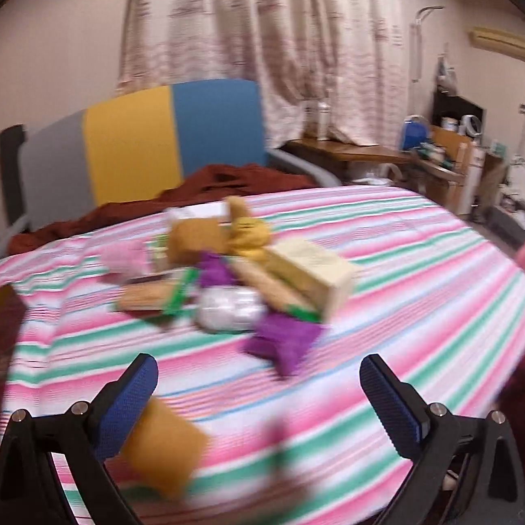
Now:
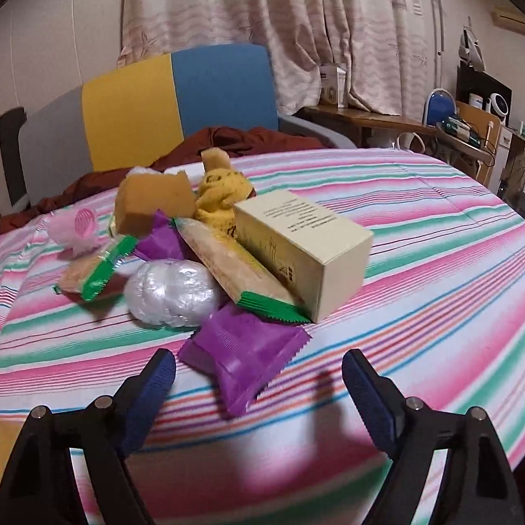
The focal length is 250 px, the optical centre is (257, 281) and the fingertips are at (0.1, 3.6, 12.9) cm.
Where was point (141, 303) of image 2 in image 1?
[210, 316]
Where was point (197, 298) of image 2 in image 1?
[252, 311]
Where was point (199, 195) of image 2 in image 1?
[231, 237]
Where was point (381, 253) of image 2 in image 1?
[362, 276]
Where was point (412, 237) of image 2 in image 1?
[385, 264]
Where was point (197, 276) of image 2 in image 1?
[250, 296]
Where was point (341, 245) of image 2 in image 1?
[339, 274]
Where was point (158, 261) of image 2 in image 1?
[216, 286]
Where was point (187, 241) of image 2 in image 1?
[234, 272]
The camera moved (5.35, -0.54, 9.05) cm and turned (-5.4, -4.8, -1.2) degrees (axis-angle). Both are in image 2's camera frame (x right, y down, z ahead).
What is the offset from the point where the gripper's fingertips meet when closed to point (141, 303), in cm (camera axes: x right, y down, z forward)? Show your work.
Same point in image 1: (210, 316)
Lens distortion: too large to triangulate
Depth ≈ 15.6 cm
Right of the camera ≈ -7.9 cm
Down from the camera ≈ 1.5 cm
Offset = (right, down, depth) - fingertips = (-7.9, 1.5, 15.6) - (0.1, 3.6, 12.9) = (-8.0, -2.1, 2.7) cm
Would the fingertips close on that exact spot? no
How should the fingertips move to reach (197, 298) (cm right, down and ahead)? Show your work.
Same point in image 1: (252, 311)
Lens distortion: small
Without the rotation = (252, 311) rotated by (5.4, 4.8, 1.2) degrees = (273, 287)
Parallax in x = 273 - 197 = 76 px
Pixels from centre = 273 - 257 = 16 px
Depth = (focal length · move right - pixels from centre · move ahead) / parallax = (250 · 5.35 - 16 · 9.05) / 76 = (1337.5 - 144.8) / 76 = 1192.7 / 76 = 15.7 cm
Right of the camera = (x - centre x) · depth / focal length = (197 - 257) · 15.7 / 250 = -3.8 cm
Down from the camera = (y - centre y) · depth / focal length = (298 - 281) · 15.7 / 250 = 1.1 cm
Offset = (right, down, depth) - fingertips = (-3.8, 1.1, 15.7) - (0.1, 3.6, 12.9) = (-3.9, -2.5, 2.8) cm
Would the fingertips close on that exact spot? no
